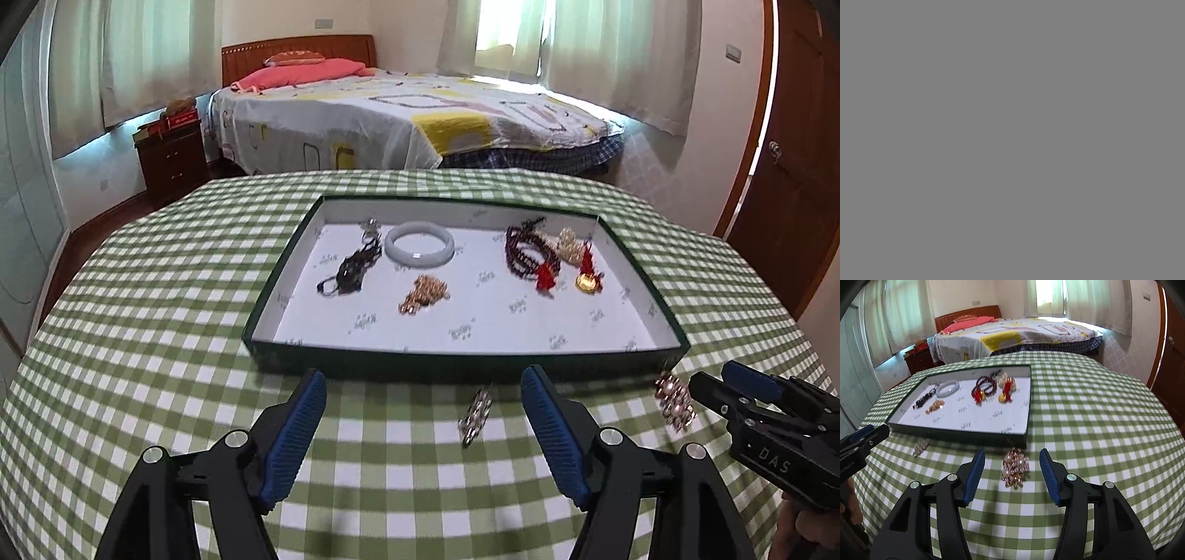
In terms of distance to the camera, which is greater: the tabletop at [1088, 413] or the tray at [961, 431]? the tabletop
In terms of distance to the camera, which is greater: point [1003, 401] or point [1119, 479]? point [1003, 401]
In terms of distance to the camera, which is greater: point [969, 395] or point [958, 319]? point [958, 319]
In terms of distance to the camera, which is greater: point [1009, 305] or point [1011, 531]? point [1009, 305]
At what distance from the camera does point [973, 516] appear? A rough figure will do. 0.12m
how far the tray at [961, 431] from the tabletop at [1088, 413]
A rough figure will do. 0.22m
